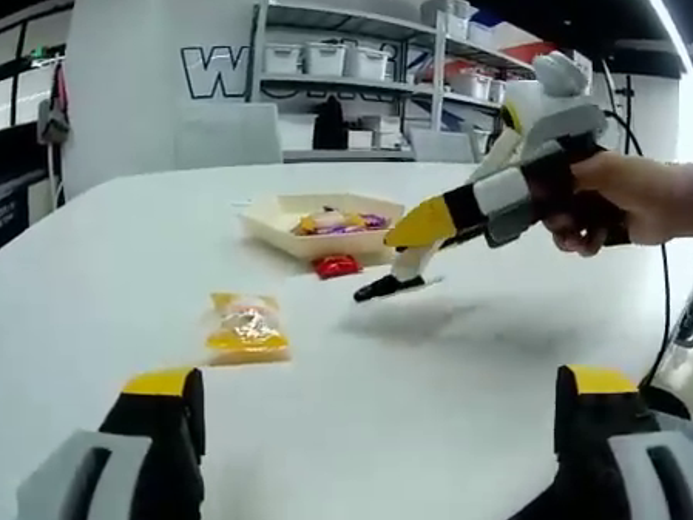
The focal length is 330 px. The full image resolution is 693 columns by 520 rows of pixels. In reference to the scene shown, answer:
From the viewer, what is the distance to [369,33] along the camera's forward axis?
2421 millimetres

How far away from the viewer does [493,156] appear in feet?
0.692

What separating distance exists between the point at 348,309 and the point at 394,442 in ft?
0.432

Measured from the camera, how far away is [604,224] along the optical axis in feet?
0.592

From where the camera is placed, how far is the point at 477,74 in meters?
2.598

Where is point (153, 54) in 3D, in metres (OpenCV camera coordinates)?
(-1.619, -1.579, 1.898)

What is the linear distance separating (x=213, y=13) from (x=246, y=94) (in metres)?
0.842

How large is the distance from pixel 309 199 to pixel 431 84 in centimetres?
291.9

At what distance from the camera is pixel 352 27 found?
226.6cm

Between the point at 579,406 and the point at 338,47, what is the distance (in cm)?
245.0

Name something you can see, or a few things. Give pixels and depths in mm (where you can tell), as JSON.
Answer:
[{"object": "table", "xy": [108, 275], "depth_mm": 287}, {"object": "tray", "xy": [281, 222]}, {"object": "small packet", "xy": [335, 266], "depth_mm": 319}, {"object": "wrapped snack", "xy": [246, 327], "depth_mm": 209}]

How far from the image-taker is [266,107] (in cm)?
126.6

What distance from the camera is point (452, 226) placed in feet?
0.628

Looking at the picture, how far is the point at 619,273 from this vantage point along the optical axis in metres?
0.307

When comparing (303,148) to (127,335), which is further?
(303,148)

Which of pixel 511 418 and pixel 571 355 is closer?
pixel 511 418

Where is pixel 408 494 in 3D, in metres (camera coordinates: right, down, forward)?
(0.024, 0.104, 0.115)

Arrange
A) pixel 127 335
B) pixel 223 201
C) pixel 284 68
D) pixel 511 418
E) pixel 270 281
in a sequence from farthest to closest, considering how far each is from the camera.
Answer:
pixel 284 68, pixel 223 201, pixel 270 281, pixel 127 335, pixel 511 418
